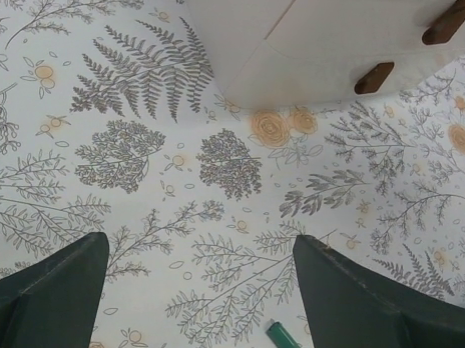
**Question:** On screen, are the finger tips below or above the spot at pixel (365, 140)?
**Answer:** The finger tips appear below the spot at pixel (365, 140) in the photo.

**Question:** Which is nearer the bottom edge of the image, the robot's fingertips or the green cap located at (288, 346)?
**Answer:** The green cap located at (288, 346) is closer to the bottom edge than the robot's fingertips.

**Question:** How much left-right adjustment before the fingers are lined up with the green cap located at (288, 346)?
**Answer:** About 6.4 centimetres to the right, I think.

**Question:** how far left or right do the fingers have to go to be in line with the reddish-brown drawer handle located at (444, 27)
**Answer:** Just about 17.9 centimetres to the right.

